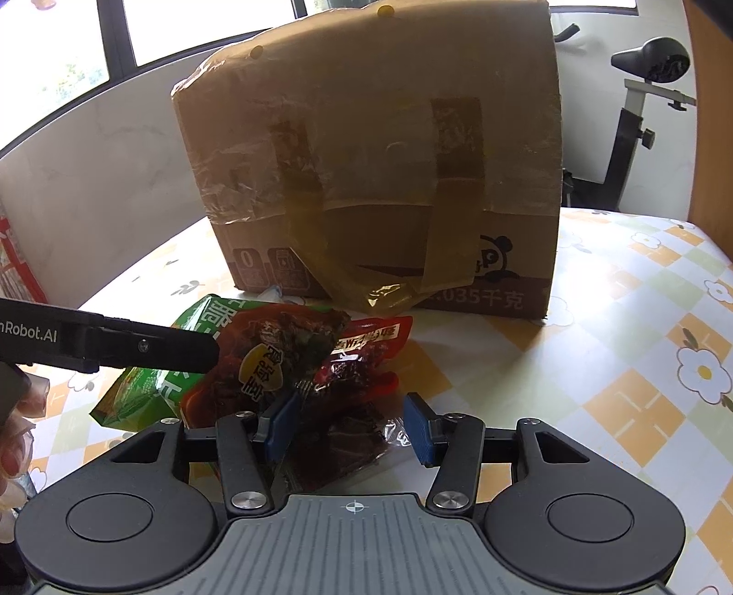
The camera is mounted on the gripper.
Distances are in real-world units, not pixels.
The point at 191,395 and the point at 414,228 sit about 16.4 cm from each other.
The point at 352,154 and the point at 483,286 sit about 12.3 cm from each other.
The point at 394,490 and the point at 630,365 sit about 17.3 cm from each other.
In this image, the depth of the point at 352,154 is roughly 19.7 cm.
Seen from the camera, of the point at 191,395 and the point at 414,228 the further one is the point at 414,228.
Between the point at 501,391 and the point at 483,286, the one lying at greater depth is the point at 483,286.
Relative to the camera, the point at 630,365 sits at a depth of 17.1 cm.
